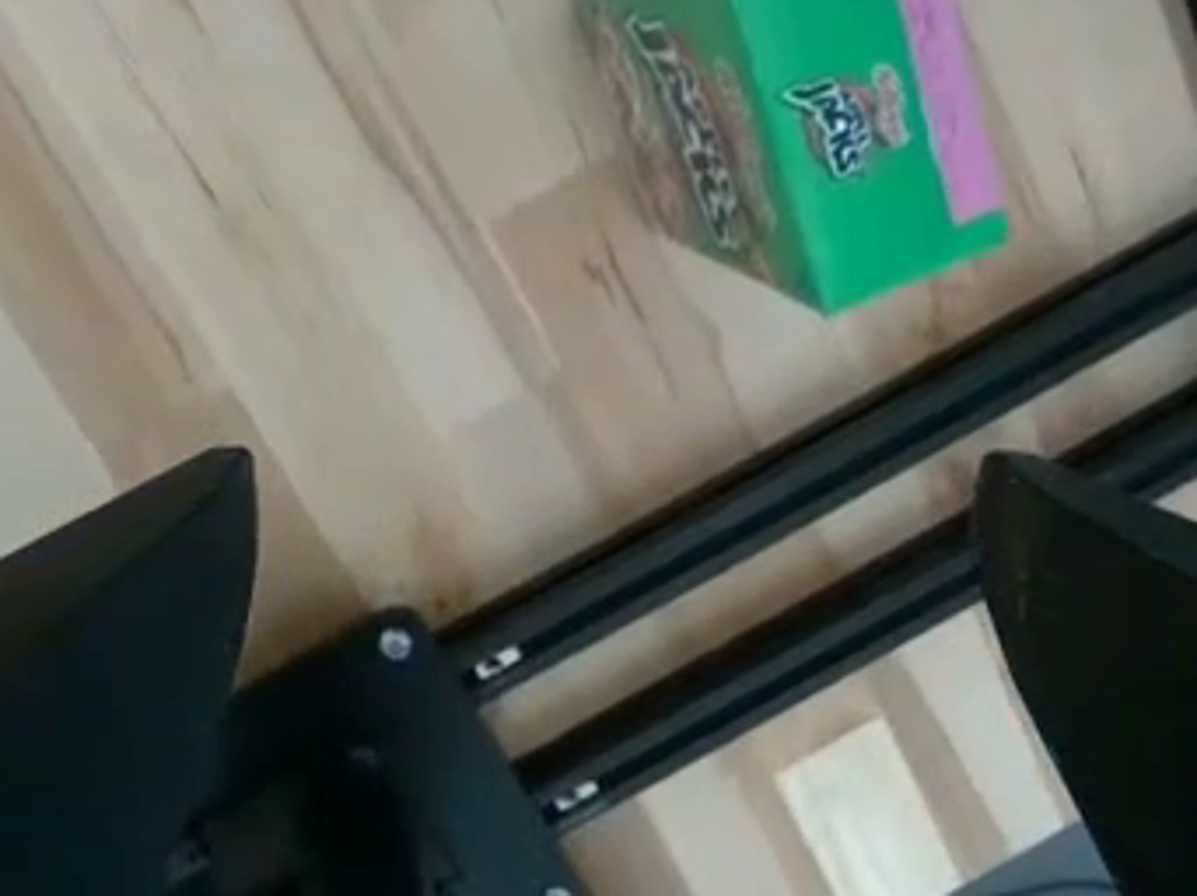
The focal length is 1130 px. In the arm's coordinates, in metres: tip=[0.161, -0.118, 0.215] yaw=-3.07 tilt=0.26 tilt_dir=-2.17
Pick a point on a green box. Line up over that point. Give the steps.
Green box: pixel (789, 61)
Going straight down, the gripper lands at: (422, 252)
Error right in the picture ≈ 0.059 m
Error up in the picture ≈ 0.050 m
Picture right, in the arm's axes = (cos(yaw), sin(yaw)) = (cos(-3.07), sin(-3.07)) = (-0.997, -0.072)
Picture up, in the arm's axes = (-sin(yaw), cos(yaw)) = (0.072, -0.997)
Move = error right · picture right + error up · picture up = 0.059 · (-0.997, -0.072) + 0.050 · (0.072, -0.997) = (-0.055, -0.054) m
Target = tip + move = (0.161, -0.118) + (-0.055, -0.054) = (0.106, -0.172) m
Length of the move = √((-0.055)² + (-0.054)²) = 0.077 m
Lined up before moving (within 0.02 m)? 0.077 ≥ 0.02, so no
